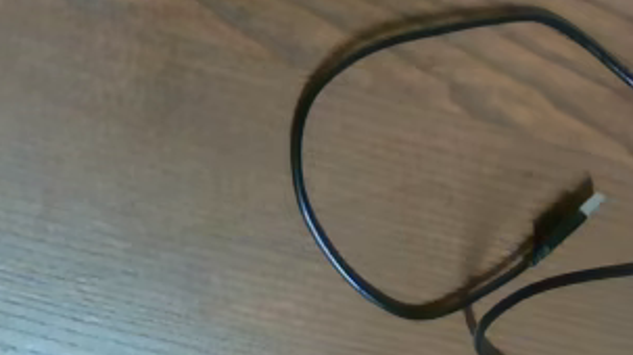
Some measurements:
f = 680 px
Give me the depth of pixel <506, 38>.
Approx. 0.312 m
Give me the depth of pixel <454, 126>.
Approx. 0.308 m
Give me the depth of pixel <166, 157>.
Approx. 0.269 m
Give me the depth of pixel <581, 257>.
Approx. 0.334 m
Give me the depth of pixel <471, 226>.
Approx. 0.314 m
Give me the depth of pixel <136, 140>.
Approx. 0.265 m
